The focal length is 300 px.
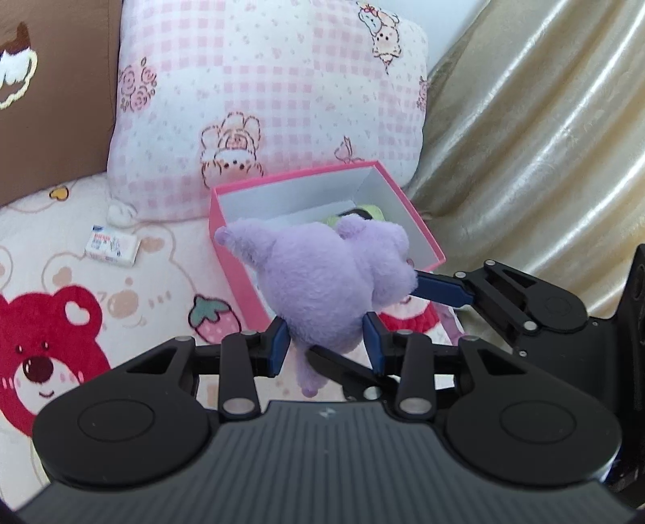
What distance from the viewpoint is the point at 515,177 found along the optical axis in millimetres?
600

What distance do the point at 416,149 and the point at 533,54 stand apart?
421 mm

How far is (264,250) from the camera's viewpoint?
14.2 centimetres

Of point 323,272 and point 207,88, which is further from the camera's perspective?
point 207,88

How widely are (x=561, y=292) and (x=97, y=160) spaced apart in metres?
0.585

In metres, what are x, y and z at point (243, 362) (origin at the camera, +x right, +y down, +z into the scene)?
(-0.024, 0.033, 0.081)

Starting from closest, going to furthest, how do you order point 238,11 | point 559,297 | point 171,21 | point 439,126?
point 559,297 → point 171,21 → point 238,11 → point 439,126

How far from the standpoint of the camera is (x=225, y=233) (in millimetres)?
141

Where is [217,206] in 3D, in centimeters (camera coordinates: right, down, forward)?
(-13.2, -5.2, 34.7)

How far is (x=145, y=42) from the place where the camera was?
281 millimetres

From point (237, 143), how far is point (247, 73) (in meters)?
0.108

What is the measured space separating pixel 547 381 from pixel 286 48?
487 mm

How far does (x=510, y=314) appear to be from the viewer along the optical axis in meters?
0.138

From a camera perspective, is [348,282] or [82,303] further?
[82,303]

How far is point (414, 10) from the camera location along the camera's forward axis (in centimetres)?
53.4

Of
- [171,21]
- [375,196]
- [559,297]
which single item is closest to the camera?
[559,297]

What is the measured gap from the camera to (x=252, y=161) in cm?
43.8

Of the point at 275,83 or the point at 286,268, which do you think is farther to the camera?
the point at 275,83

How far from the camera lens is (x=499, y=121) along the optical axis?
0.645m

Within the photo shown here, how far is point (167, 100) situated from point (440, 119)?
688mm

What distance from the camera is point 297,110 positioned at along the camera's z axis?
0.448m

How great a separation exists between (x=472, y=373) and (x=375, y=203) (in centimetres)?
47.8

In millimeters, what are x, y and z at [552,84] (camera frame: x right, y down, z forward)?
(539, -391, 481)
